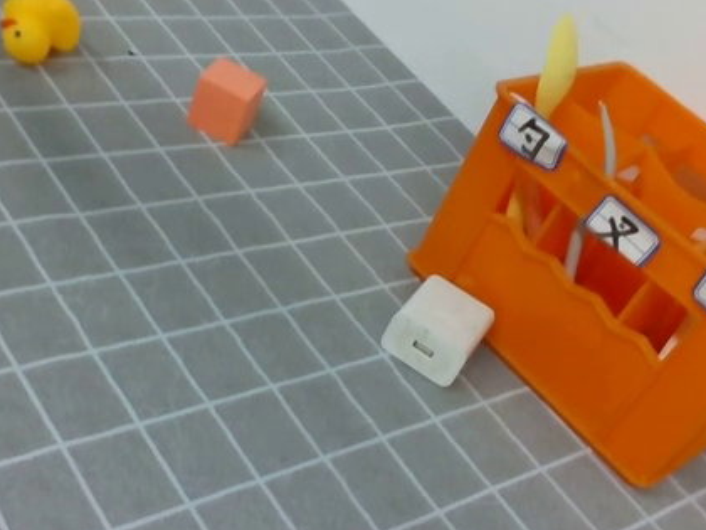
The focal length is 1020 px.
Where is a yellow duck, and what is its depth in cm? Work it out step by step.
Location: (42, 22)
Edges: (0, 25), (79, 25)
Apparent size = 79 - 0 = 79 px
Real size ≈ 5.1 cm
Distance = focal length × real size / apparent size = 1020 × 5.1 / 79 = 65.8 cm
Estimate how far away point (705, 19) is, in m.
0.645
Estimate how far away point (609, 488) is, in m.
0.555
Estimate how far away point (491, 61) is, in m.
0.787
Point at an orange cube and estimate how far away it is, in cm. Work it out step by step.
Location: (229, 95)
Edges: (210, 135), (241, 67)
Apparent size = √((241 - 210)² + (135 - 67)²) = 75 px
Real size ≈ 5.0 cm
Distance = focal length × real size / apparent size = 1020 × 5.0 / 75 = 68.0 cm
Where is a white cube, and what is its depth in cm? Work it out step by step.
Location: (441, 325)
Edges: (412, 366), (461, 292)
Apparent size = √((461 - 412)² + (366 - 292)²) = 89 px
Real size ≈ 5.1 cm
Distance = focal length × real size / apparent size = 1020 × 5.1 / 89 = 58.4 cm
